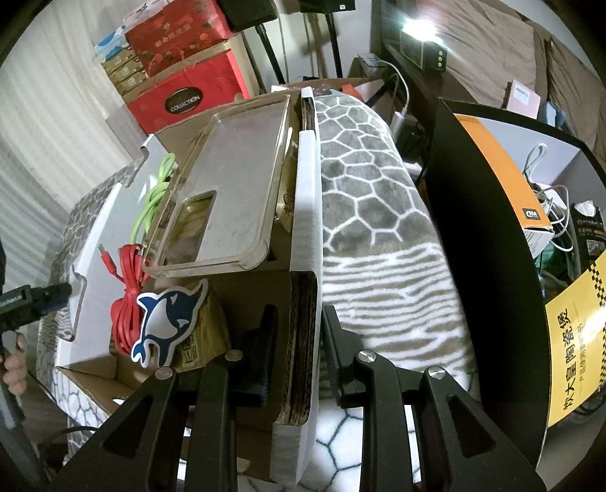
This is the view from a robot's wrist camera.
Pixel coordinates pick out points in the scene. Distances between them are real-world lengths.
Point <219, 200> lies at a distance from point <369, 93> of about 25 inches.
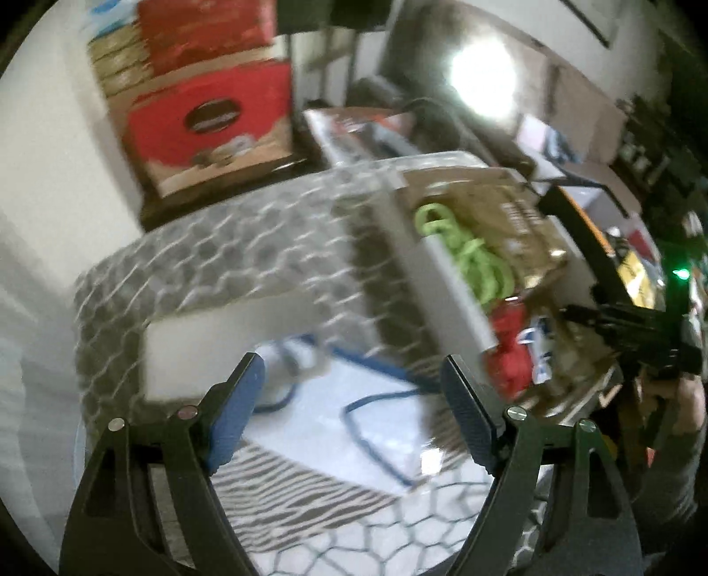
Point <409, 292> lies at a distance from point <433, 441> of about 5 inches.
